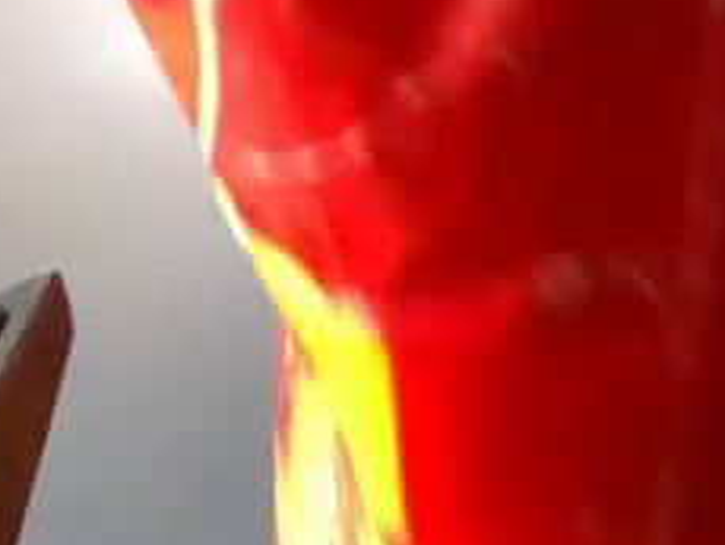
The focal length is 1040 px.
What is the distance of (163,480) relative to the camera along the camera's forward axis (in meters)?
0.215

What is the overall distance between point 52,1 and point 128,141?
0.299 feet

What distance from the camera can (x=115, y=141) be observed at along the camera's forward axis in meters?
0.301

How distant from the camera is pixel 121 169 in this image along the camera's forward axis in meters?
0.291

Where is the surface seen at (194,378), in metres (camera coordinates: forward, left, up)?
(0.235, 0.038, -0.024)

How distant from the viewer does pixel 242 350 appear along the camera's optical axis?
0.240 metres

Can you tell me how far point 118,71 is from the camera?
1.073ft

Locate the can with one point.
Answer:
(596, 277)

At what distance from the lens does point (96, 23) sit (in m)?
0.348

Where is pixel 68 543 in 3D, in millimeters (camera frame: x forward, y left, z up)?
(206, 59, -55)

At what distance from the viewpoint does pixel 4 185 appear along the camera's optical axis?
0.954 ft

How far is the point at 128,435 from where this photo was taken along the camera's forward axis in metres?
0.224
